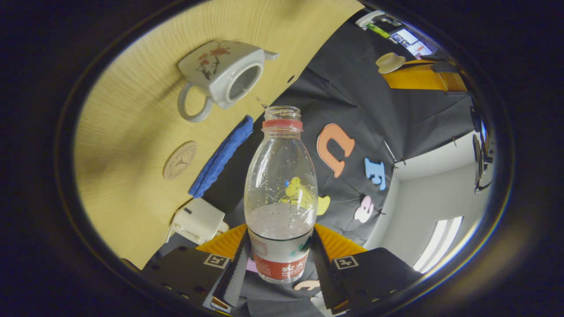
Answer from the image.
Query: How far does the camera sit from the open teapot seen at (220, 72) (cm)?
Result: ~7.2 centimeters.
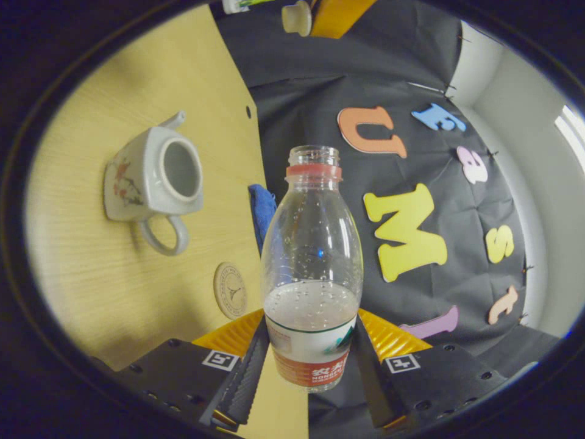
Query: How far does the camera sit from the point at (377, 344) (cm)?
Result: ~7.5 centimeters.
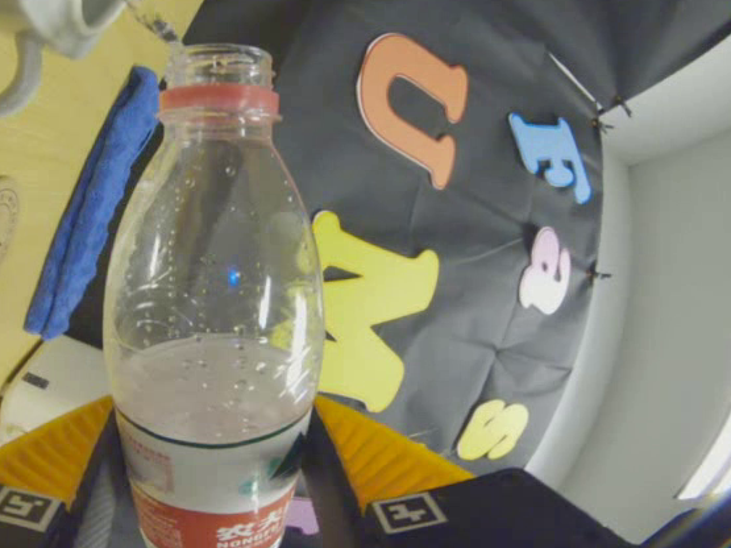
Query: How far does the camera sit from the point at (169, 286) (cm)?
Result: ~8.4 centimeters.
